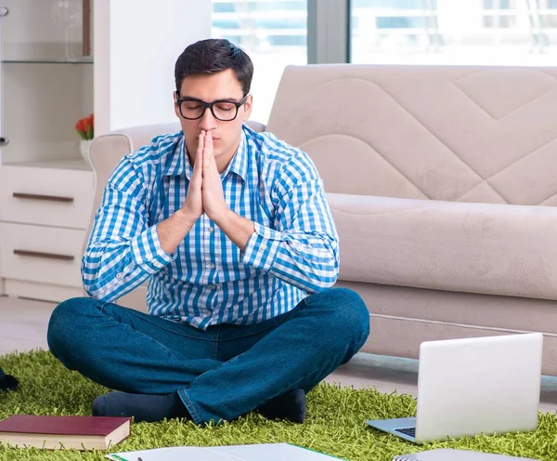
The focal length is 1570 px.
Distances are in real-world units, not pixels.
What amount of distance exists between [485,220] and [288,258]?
95 cm

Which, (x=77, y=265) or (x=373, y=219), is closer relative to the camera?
(x=373, y=219)

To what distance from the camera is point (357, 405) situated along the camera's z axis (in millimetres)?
3509

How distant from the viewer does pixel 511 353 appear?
301 cm

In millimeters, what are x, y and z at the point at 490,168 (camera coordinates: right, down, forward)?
(634, -185, 4694)

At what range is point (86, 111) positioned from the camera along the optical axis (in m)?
6.49

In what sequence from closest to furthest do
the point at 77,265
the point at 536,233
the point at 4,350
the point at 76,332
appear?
the point at 76,332 < the point at 536,233 < the point at 4,350 < the point at 77,265

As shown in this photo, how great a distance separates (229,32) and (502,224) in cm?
355

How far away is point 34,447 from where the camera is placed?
2.88m

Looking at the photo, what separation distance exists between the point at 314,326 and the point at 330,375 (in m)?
1.16

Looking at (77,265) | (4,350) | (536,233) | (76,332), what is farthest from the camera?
(77,265)

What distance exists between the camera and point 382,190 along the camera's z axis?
4929 millimetres

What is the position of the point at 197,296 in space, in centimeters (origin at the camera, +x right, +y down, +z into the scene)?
(-18, 14, 338)

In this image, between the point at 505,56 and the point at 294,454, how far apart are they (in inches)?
149

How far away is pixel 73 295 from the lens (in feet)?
19.5

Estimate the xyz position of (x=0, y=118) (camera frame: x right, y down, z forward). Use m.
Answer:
(-1.10, -0.44, 6.20)

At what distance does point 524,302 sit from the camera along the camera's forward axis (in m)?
3.90

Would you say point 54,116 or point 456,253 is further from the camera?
point 54,116

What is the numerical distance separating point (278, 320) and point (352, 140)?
1746 mm

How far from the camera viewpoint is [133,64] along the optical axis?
5.99 meters

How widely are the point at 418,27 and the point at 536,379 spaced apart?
3.61 m

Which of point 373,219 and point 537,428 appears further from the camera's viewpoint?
point 373,219

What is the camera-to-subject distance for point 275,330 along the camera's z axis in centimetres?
318
